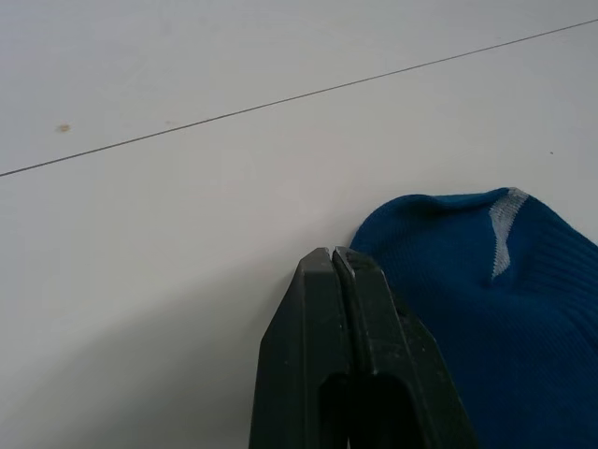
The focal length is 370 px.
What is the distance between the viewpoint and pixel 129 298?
0.312 ft

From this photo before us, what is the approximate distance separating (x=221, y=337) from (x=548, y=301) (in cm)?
9.1

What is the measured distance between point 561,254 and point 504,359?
40 mm

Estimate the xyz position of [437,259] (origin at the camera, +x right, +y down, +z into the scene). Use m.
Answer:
(0.040, 0.011, 0.106)

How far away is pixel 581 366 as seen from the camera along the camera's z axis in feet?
0.31

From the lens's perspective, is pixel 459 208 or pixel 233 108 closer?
pixel 459 208

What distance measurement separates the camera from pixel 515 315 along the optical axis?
0.10m

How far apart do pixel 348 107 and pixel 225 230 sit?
0.08 m

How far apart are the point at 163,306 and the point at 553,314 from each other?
0.339 ft

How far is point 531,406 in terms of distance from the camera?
0.09 m

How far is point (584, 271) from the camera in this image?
0.349 feet

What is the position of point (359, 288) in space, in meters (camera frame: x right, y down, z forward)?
(0.012, 0.013, 0.070)

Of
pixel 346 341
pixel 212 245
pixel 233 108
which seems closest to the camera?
pixel 346 341

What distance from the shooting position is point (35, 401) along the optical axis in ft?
0.26

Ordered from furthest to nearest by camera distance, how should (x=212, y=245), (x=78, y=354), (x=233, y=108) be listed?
(x=233, y=108), (x=212, y=245), (x=78, y=354)

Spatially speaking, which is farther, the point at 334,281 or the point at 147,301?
the point at 147,301

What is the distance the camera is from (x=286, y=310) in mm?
68

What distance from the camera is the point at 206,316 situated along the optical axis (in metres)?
0.09

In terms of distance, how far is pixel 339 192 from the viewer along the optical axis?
12.3 cm

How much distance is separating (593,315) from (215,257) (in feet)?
0.34

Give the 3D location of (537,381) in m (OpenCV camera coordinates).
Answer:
(0.061, 0.041, 0.092)

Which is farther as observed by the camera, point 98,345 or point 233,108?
point 233,108
